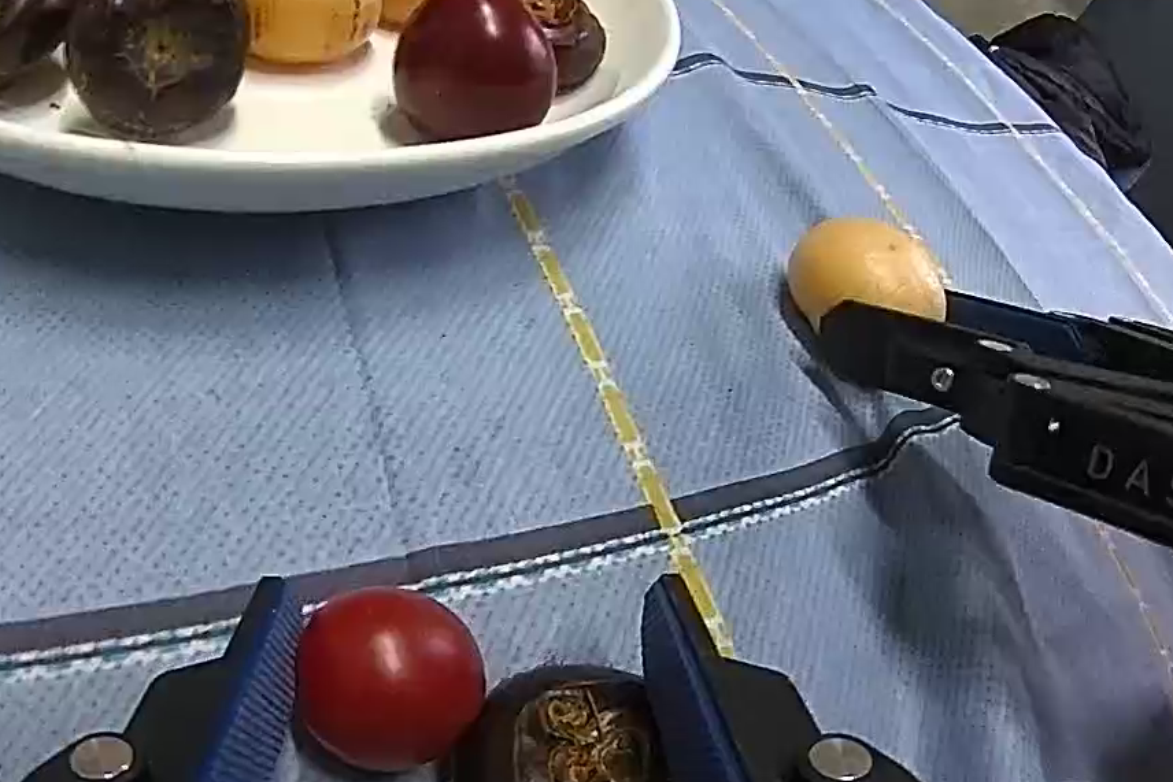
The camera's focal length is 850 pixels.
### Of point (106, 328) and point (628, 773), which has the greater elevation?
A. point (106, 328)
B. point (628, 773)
B

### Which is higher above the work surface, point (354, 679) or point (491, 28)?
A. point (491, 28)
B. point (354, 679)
A

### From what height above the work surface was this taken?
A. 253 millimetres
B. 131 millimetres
B

